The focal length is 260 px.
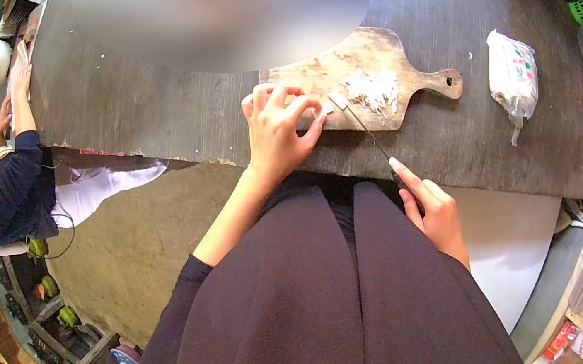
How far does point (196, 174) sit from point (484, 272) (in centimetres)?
143.0

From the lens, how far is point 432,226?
0.905 feet

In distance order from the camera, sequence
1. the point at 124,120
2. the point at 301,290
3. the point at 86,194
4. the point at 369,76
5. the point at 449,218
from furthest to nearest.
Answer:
the point at 86,194, the point at 124,120, the point at 369,76, the point at 449,218, the point at 301,290

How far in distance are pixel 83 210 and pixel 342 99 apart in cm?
96.8

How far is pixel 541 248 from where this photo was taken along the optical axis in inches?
18.61

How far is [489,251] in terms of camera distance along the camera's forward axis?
1.706ft

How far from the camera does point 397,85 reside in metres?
0.33

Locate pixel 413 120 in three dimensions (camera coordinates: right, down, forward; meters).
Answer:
(0.186, -0.095, 0.354)

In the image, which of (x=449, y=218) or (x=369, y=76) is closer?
(x=449, y=218)

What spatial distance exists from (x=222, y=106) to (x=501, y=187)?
51.3 centimetres

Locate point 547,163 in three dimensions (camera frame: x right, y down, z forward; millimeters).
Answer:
(538, -31, 336)

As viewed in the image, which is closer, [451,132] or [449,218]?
[449,218]

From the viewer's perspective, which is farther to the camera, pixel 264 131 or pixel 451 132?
pixel 451 132

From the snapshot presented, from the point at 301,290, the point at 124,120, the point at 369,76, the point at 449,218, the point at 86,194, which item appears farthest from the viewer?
the point at 86,194

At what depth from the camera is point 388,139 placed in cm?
36.4

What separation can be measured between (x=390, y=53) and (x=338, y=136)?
15.2cm

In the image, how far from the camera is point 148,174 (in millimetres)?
1198

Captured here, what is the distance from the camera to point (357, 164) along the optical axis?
14.84 inches

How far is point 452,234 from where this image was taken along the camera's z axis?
0.901 ft

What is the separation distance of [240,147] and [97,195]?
818mm

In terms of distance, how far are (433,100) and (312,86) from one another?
0.19 metres

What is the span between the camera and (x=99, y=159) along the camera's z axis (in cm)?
79.9

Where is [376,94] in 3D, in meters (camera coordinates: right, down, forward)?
(0.120, -0.124, 0.337)
